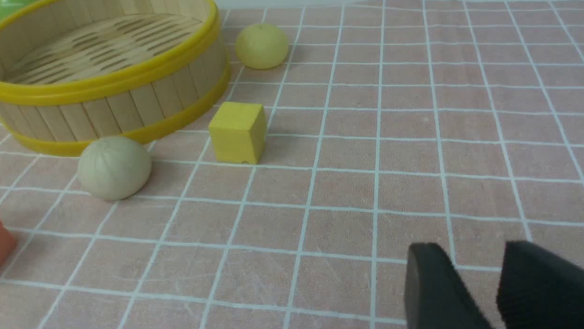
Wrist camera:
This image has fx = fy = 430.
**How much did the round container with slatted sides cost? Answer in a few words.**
Can't tell from the photo.

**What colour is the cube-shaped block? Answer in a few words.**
It is yellow.

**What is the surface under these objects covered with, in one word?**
Tiles

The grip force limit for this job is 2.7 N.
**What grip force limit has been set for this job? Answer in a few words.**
2.7 N

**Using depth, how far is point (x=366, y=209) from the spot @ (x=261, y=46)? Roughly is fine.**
Roughly 0.22 m in a straight line.

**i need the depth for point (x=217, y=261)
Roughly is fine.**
I'd estimate 0.28 m.

